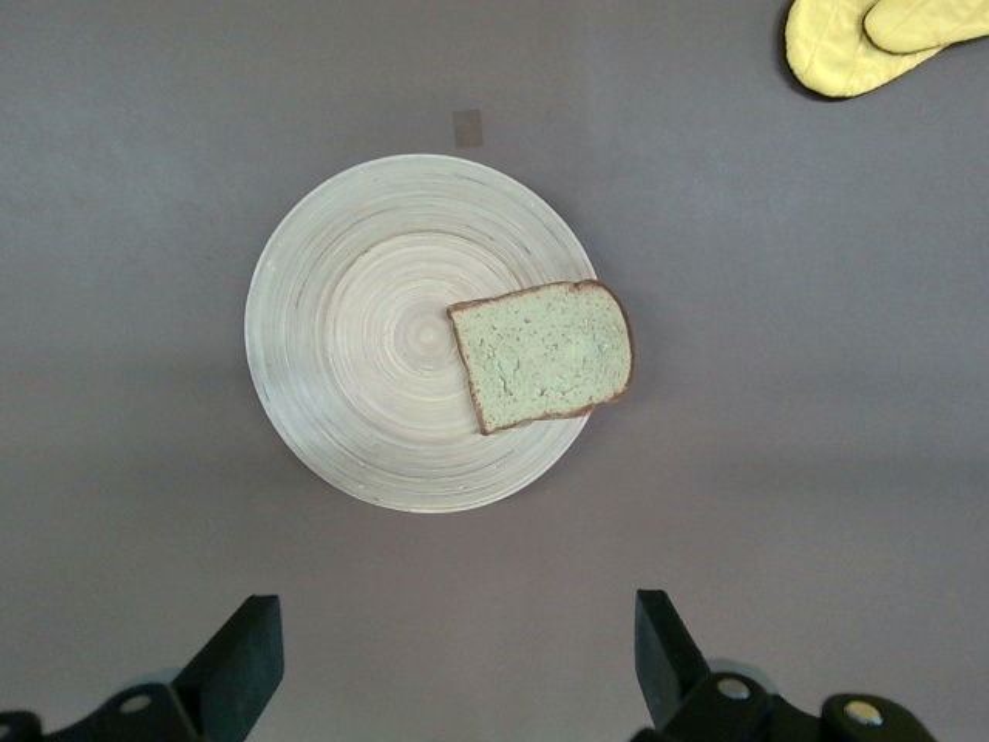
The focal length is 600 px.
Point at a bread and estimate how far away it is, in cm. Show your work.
Pixel: (546, 356)
Edge pixels: (467, 371), (630, 335)
Size in pixels = sqrt((630 - 467)**2 + (371 - 335)**2) = 167 px
Physical size ~ 13.9 cm
Distance from the camera = focal length * physical size / size in pixels = 600 * 13.9 / 167 = 49.9 cm
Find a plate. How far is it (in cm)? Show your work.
Pixel: (346, 347)
Edge pixels: (408, 510), (427, 155)
Size in pixels = sqrt((427 - 408)**2 + (510 - 155)**2) = 356 px
Physical size ~ 30.1 cm
Distance from the camera = focal length * physical size / size in pixels = 600 * 30.1 / 356 = 50.7 cm
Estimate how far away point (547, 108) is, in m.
0.501
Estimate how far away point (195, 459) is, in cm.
55.7
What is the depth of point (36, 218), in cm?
51.1
